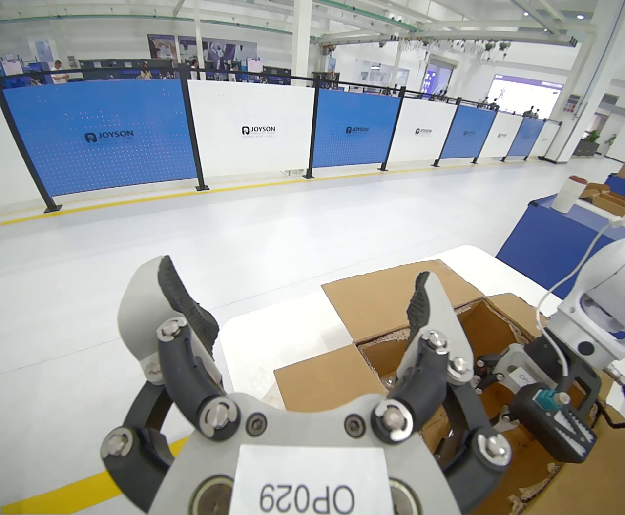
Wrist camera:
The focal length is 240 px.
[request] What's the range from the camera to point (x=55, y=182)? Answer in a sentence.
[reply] It's about 2.0m away.
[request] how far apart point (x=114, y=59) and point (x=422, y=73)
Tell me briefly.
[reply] approx 7.1m
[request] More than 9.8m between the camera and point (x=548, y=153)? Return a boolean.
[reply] False
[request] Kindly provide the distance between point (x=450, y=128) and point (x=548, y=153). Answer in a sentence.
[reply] I'd say 4.2m.
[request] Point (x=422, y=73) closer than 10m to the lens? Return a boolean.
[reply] True
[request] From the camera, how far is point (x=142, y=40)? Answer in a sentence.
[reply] I'd say 4.0m.
